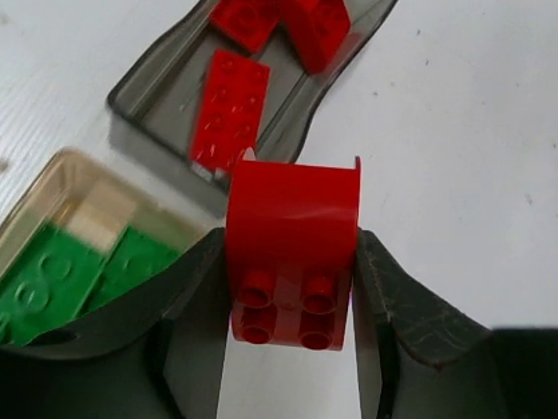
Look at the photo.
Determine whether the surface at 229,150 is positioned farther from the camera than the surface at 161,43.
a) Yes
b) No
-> a
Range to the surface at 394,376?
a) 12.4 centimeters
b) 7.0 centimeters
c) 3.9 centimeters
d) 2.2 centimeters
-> b
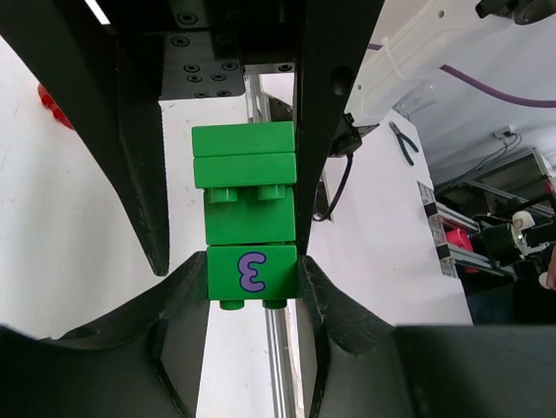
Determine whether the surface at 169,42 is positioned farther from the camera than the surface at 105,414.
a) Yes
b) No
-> a
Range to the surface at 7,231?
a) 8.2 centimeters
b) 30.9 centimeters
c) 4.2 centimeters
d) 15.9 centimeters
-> b
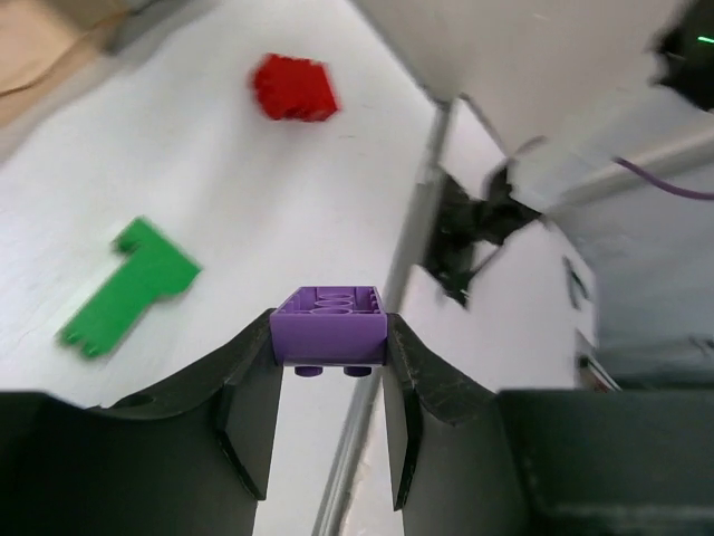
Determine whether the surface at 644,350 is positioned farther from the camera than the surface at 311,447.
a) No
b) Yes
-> b
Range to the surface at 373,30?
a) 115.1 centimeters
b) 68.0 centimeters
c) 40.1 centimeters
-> b
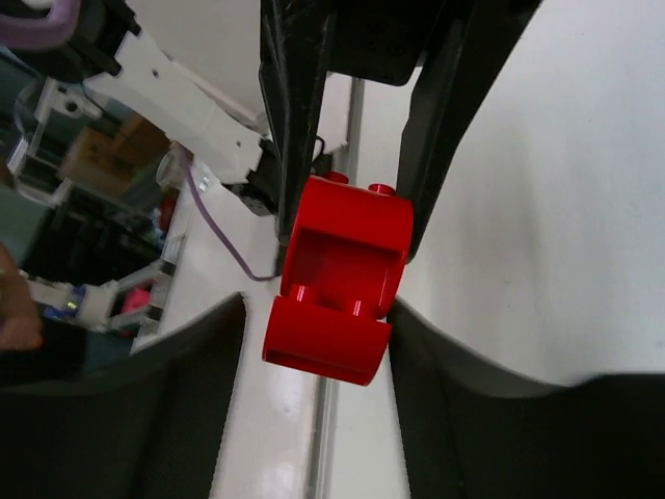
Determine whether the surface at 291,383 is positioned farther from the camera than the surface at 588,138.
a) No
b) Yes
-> b
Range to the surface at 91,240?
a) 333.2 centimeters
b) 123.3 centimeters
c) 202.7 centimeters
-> c
